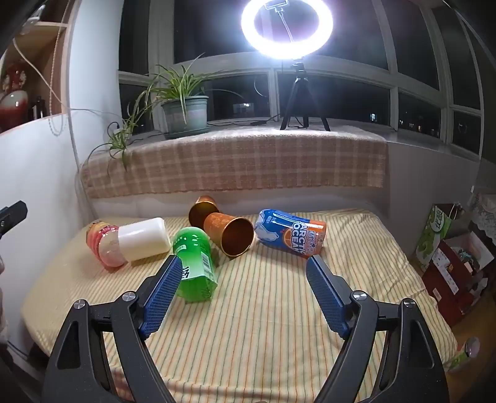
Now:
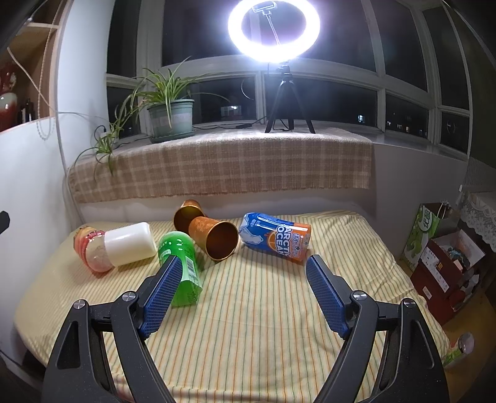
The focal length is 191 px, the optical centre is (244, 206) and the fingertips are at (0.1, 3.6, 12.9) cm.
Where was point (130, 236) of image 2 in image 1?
[144, 231]
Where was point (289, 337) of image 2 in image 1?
[303, 334]
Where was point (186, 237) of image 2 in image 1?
[201, 233]
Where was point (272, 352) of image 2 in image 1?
[285, 349]
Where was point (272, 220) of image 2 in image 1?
[288, 217]
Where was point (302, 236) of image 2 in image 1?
[318, 233]
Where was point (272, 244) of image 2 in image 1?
[287, 241]
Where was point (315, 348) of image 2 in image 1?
[327, 346]
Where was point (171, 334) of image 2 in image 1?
[184, 329]
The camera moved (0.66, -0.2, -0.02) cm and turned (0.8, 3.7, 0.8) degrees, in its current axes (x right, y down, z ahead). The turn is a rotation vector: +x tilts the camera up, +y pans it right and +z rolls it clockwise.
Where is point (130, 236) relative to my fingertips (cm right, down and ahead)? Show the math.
Same point in image 1: (144, 231)
Lens distortion: too large to triangulate
Depth ~ 30.0 cm
Right of the camera ~ -20.7 cm
Down from the camera ~ 5.5 cm
Offset = (right, down, depth) - fingertips = (-20.7, 5.5, 30.0) - (0.1, 3.6, 12.9) = (-20.8, 1.9, 17.1) cm
Is that point where the fingertips would close? no
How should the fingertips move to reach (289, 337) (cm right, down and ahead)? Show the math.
Same point in image 1: (303, 334)
Lens distortion: too large to triangulate
Depth ~ 19.1 cm
Right of the camera ~ 5.6 cm
Down from the camera ~ 16.3 cm
Offset = (right, down, depth) - fingertips = (5.6, 16.3, 19.1) - (0.1, 3.6, 12.9) = (5.5, 12.7, 6.2) cm
Is that point where the fingertips would close? no
